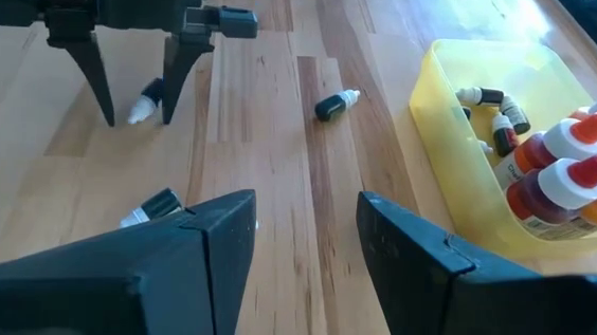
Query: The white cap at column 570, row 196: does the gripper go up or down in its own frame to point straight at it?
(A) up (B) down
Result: (B) down
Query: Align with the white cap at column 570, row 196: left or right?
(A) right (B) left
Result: (A) right
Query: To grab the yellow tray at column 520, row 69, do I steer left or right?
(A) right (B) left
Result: (A) right
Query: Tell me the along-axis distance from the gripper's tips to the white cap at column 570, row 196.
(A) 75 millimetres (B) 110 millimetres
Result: (A) 75 millimetres
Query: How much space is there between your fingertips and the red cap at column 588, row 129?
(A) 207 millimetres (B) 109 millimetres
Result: (A) 207 millimetres
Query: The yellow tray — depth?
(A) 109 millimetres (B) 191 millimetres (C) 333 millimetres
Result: (C) 333 millimetres
